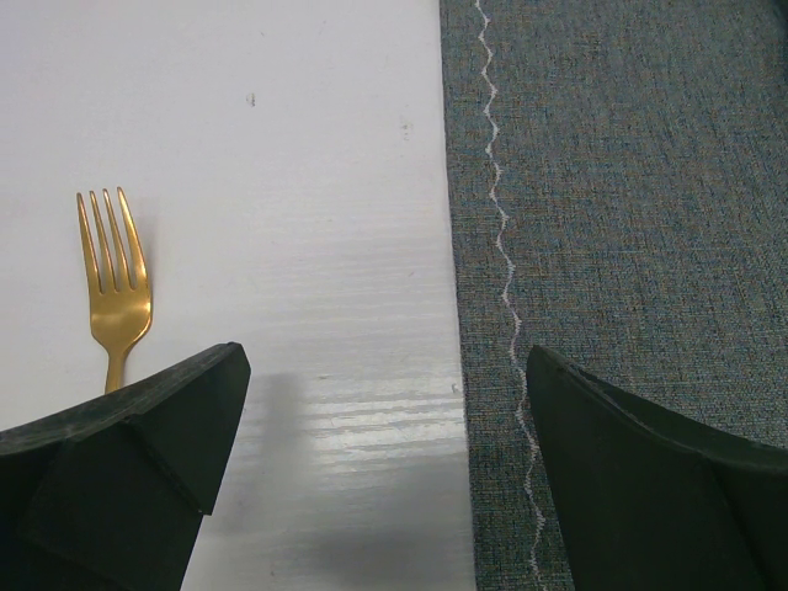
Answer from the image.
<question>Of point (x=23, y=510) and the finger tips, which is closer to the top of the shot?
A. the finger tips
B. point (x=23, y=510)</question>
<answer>A</answer>
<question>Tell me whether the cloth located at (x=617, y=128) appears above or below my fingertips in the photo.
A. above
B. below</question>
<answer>A</answer>
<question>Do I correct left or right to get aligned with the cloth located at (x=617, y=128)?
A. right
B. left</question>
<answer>A</answer>
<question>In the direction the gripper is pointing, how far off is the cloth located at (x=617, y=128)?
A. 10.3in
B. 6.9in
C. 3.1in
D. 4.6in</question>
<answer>D</answer>
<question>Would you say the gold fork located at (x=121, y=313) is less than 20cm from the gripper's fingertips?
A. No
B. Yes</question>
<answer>B</answer>
